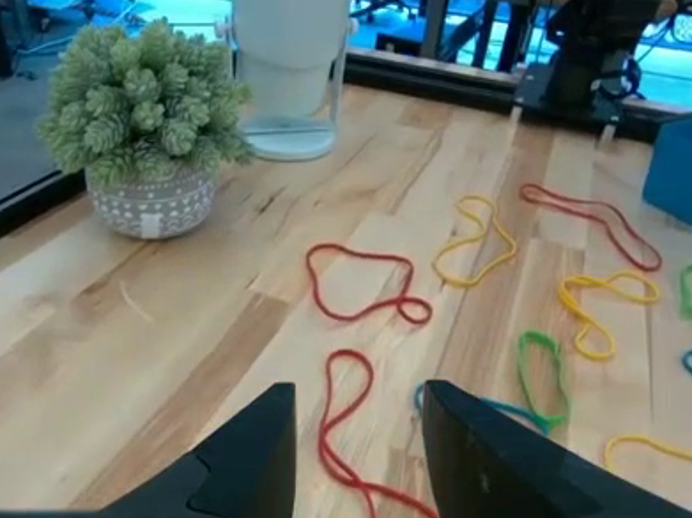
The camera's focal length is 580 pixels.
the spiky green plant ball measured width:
9.1 cm.
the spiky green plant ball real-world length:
13.4 cm.
